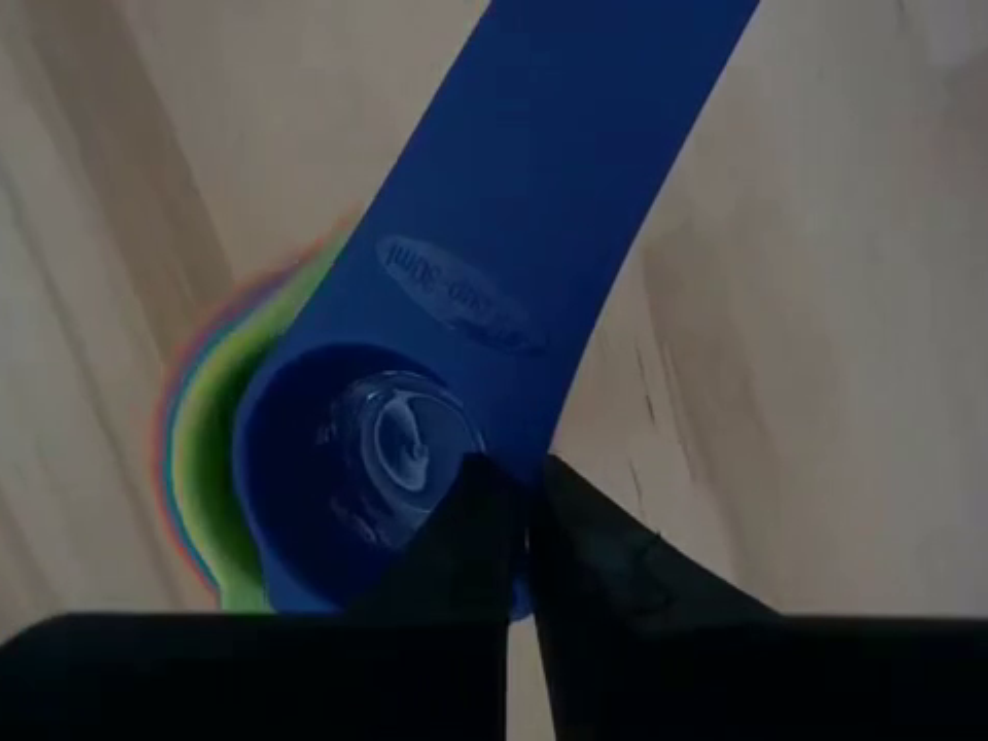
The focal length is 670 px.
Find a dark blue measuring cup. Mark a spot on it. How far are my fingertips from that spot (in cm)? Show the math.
Where the fingertips would meet: pixel (529, 493), depth ≈ 11.0 cm
Dark blue measuring cup: pixel (414, 377), depth ≈ 10.5 cm
Forward = object depth - fingertip depth = 10.5 - 11.0 = -0.5 cm
Right of the fingertips ≈ -1.8 cm
Down from the fingertips ≈ -1.9 cm
Straight-line distance = √(forward² + right² + down²) = √((-0.5)² + (-1.8)² + (-1.9)²) = 2.7 cm
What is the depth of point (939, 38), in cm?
18.0
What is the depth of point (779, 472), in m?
0.196
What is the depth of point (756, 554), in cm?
19.9
